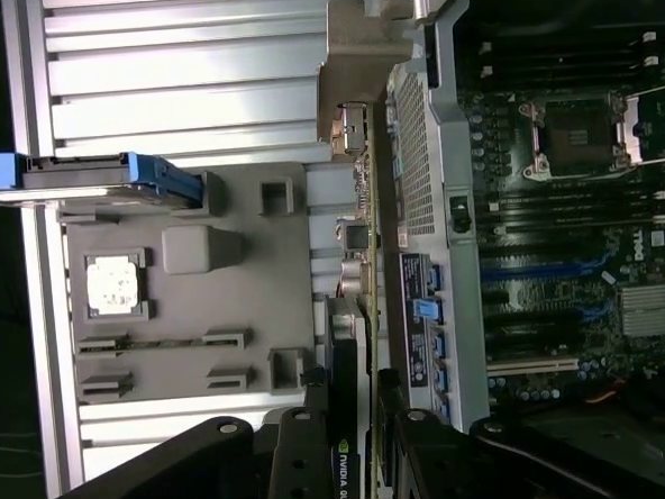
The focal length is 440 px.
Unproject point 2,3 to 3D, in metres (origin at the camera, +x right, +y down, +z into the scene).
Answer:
(-0.307, -0.228, 0.407)

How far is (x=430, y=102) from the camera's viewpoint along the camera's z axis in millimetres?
254

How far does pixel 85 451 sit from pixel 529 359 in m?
0.42

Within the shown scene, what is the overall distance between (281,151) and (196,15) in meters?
0.15

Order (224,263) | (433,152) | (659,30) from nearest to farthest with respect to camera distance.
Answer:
(433,152), (224,263), (659,30)

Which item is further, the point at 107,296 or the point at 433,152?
the point at 107,296

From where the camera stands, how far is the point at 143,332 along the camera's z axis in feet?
1.32

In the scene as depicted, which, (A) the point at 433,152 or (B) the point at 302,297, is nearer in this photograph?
(A) the point at 433,152

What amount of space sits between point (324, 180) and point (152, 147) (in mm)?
162

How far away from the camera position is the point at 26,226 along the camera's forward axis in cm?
40.6

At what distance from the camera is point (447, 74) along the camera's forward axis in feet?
0.83

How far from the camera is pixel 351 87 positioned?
0.470ft

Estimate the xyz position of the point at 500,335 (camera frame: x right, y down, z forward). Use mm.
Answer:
(150, 77, 393)

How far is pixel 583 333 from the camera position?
1.294 ft

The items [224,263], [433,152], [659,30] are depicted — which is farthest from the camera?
[659,30]

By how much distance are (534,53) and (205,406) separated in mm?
437

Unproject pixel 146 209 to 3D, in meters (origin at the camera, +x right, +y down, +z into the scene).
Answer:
(-0.164, -0.035, 0.389)

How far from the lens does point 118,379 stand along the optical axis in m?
0.39

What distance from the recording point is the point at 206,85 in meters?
0.41

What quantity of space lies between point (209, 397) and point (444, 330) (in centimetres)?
25.2

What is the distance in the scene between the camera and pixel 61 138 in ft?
1.34

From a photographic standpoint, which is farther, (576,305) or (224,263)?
(576,305)

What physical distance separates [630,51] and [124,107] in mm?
458
